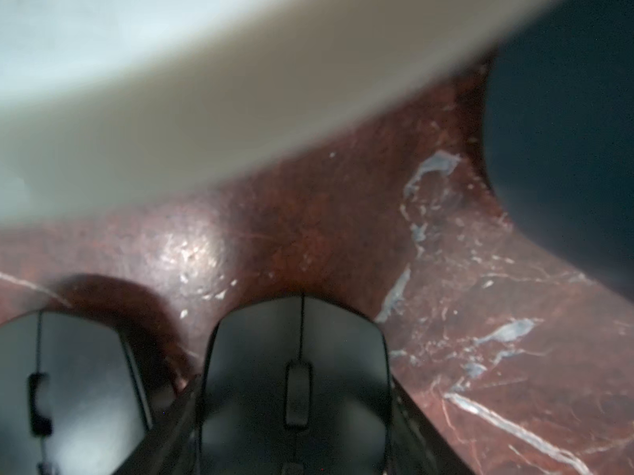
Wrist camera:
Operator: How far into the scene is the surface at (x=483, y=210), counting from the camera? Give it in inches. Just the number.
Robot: 3.4
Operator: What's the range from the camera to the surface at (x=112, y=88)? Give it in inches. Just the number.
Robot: 2.6
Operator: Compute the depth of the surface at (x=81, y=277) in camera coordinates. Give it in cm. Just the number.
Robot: 8.2
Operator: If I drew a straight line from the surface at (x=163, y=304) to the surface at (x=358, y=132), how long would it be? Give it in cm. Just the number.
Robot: 8.2
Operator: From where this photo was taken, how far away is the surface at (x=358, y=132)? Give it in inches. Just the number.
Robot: 3.0
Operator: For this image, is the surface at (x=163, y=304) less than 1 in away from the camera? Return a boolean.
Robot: False
